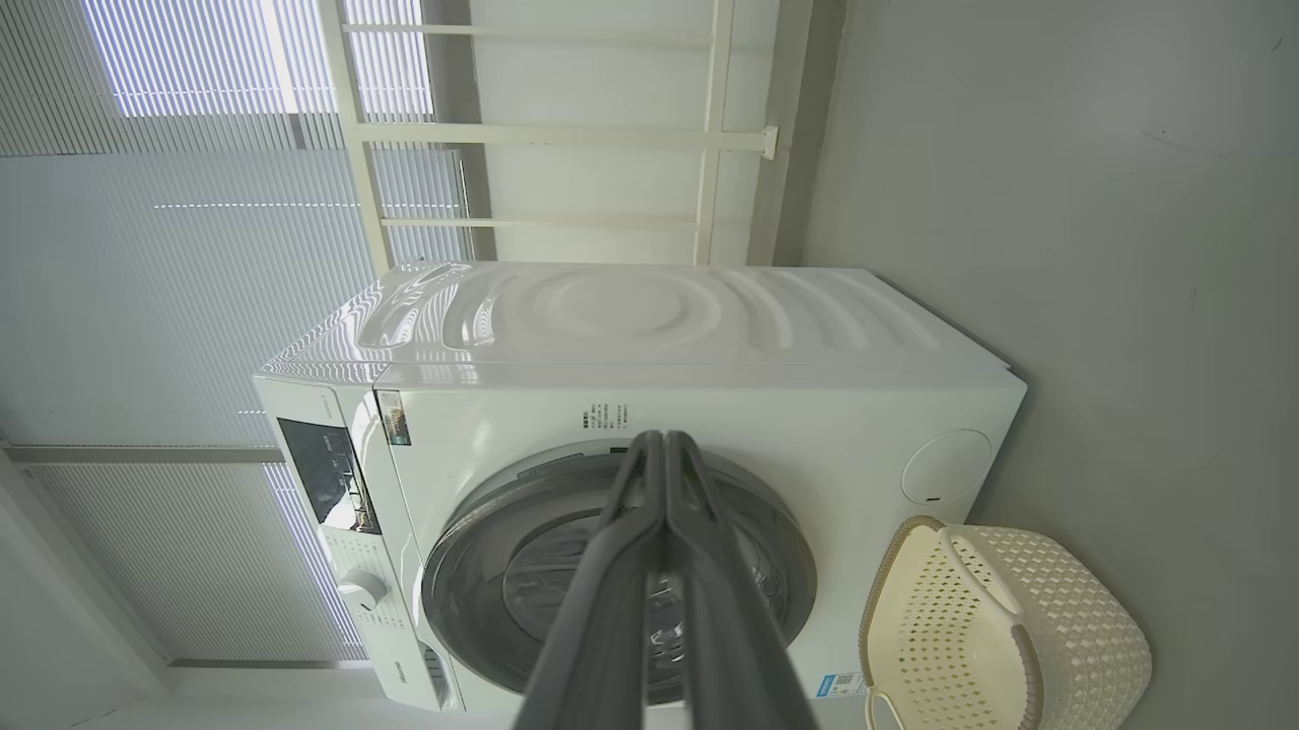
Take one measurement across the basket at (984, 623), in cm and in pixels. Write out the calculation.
True size ~ 26.5 cm
Edges: (863, 623), (1135, 623)
Apparent size = 1135 - 863 = 272 px
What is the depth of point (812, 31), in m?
0.957
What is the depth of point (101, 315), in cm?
135.7
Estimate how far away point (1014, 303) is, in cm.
55.1
